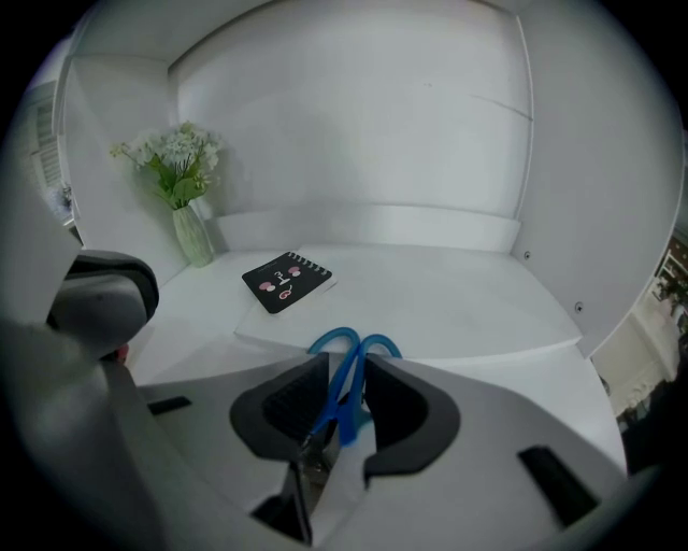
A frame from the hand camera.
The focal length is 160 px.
Operator: Estimate the distance between the camera and the white desk near (473, 307).
Robot: Relative to the camera, the white desk near (473, 307) sits at a depth of 0.144m.
Operator: How far from the camera would you say the black spiral notebook near (285, 281) is?
Robot: The depth of the black spiral notebook near (285, 281) is 0.180m.
Operator: For this image, is the camera closer to the spot at (274, 153) or not, when compared with the blue-handled steel scissors near (337, 344)? Write 1 for yes and 0 for no.
Robot: 0
Operator: In terms of distance from the camera, does the spot at (347, 282) exceed the spot at (369, 311)? Write 1 for yes and 0 for no.
Robot: 1
Operator: Is the spot at (198, 236) nearer the camera than the spot at (440, 161), or is it the reverse?
Robot: The spot at (198, 236) and the spot at (440, 161) differ in depth, and the closer of them is the spot at (440, 161).
